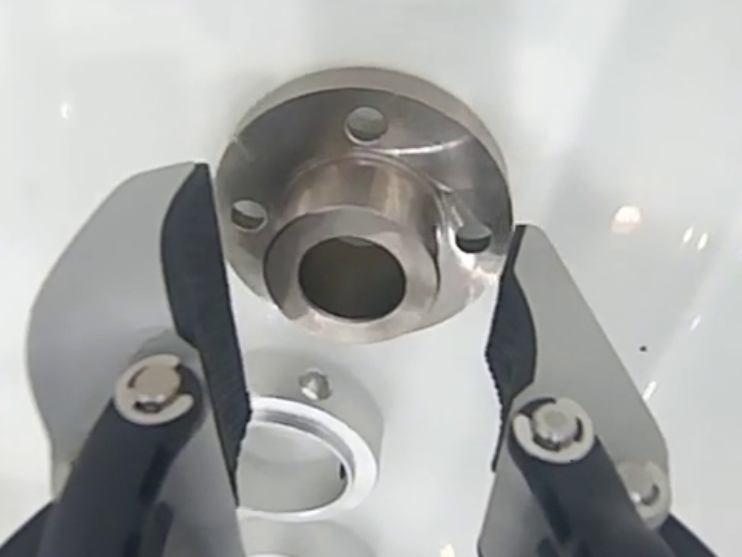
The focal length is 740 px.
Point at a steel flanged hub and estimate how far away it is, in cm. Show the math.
Position in the image: (358, 209)
Endpoints: (338, 69), (389, 339)
Span in the image = sqrt((389 - 338)^2 + (339 - 69)^2) = 275 px
Physical span: about 4.8 cm
Depth = focal length * physical span / span in the image = 740 * 4.8 / 275 = 12.9 cm
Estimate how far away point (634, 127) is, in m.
0.128
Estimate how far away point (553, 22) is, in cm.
11.8
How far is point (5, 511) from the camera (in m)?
0.229
